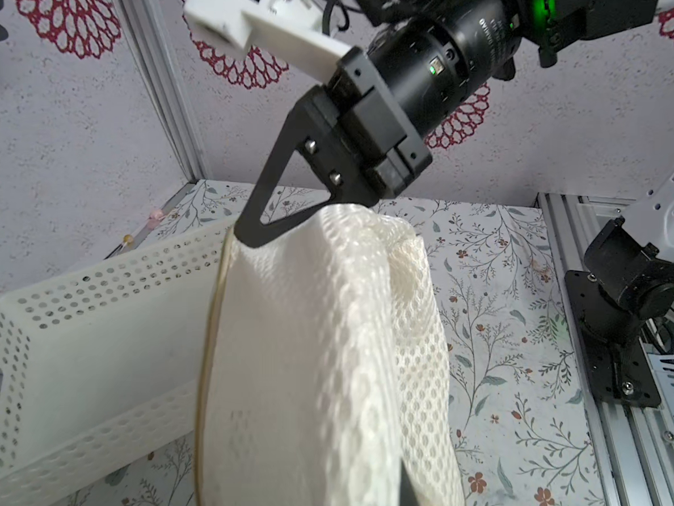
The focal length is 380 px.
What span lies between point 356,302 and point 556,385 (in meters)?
0.452

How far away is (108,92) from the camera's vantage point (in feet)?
2.271

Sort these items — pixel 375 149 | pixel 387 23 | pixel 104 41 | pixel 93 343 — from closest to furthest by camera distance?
pixel 375 149, pixel 387 23, pixel 93 343, pixel 104 41

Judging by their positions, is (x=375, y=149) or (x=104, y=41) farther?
(x=104, y=41)

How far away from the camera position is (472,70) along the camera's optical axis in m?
0.215

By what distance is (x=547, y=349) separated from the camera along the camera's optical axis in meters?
0.462

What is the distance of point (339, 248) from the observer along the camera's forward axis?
94 millimetres

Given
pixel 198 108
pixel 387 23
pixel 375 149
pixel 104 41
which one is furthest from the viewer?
pixel 198 108

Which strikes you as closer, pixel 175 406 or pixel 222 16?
pixel 222 16

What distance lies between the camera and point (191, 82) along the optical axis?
2.560 ft

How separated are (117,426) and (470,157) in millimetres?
644

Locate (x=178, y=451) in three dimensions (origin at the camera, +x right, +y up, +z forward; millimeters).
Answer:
(-167, -200, 430)

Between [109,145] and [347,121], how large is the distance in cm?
64.7

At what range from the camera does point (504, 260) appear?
1.920 feet

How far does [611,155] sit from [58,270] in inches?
36.66

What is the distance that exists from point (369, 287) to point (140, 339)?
531 millimetres

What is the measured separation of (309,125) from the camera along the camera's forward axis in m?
0.203

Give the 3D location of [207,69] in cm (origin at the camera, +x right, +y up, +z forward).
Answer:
(-23.9, 32.5, 75.6)

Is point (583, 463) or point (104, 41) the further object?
point (104, 41)

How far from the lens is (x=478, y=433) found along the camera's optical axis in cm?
40.0

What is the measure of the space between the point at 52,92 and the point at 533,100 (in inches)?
29.17

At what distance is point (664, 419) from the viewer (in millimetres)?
384

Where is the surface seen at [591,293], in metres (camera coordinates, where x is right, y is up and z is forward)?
(0.363, -0.054, 0.505)
